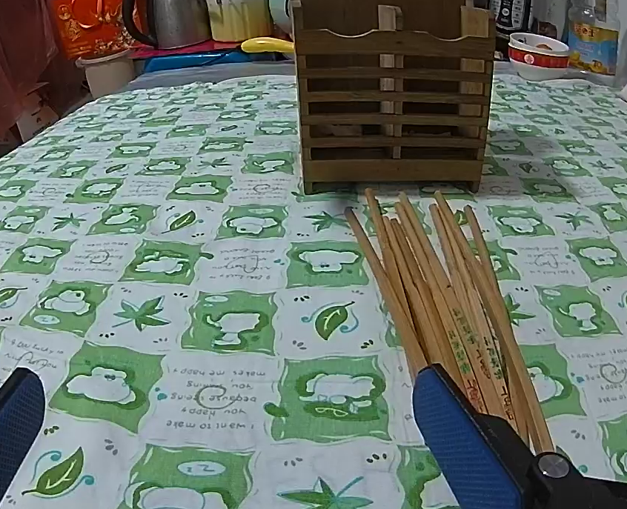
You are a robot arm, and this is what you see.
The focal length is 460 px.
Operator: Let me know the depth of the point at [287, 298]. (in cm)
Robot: 22.8
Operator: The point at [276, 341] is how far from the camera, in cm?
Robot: 20.3
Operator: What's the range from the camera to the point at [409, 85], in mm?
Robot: 298
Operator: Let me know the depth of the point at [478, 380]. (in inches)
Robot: 7.2
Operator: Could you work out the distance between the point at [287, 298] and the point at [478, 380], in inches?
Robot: 4.0
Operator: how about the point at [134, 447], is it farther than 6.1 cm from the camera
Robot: Yes
